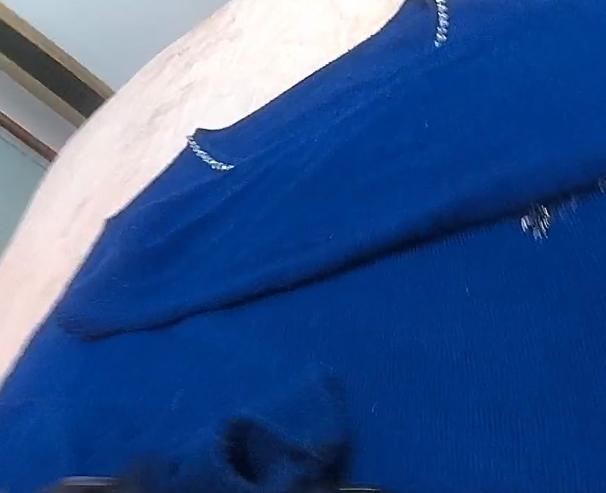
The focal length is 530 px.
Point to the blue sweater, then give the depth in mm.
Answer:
(474, 359), 148 mm

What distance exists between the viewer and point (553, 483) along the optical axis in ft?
0.361

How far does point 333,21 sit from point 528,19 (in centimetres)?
19.9

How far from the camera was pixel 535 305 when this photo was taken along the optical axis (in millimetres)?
146

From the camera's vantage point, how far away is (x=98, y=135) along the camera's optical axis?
2.183 feet

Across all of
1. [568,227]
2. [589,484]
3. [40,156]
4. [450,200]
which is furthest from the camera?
[40,156]

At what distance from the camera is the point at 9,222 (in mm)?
1219

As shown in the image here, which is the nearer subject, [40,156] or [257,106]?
[257,106]

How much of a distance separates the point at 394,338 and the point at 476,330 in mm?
29

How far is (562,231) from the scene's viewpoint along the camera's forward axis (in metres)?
0.155

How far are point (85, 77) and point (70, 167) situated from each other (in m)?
0.661

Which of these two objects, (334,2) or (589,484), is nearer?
(589,484)

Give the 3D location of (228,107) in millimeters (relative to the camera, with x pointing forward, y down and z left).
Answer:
(412, -111, 56)

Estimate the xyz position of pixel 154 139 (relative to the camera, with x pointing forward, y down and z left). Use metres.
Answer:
(0.486, -0.105, 0.137)

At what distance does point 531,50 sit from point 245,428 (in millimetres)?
188

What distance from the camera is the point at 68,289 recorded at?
35.8 cm

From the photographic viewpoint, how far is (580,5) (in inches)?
7.94

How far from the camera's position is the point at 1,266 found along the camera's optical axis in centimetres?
61.9
